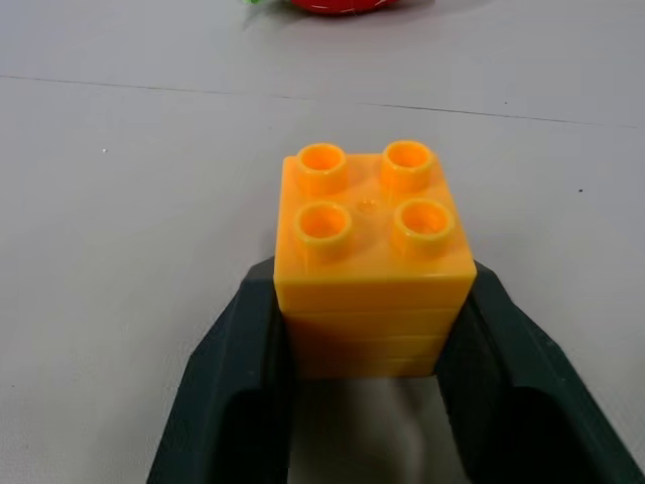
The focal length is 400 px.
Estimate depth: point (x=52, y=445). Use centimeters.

8.3 cm

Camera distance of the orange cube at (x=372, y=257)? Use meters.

0.065 m

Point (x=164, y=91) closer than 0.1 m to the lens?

no

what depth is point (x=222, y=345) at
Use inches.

2.4 in

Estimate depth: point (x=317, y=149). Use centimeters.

8.0 cm

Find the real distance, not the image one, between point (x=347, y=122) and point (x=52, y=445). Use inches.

5.1 in

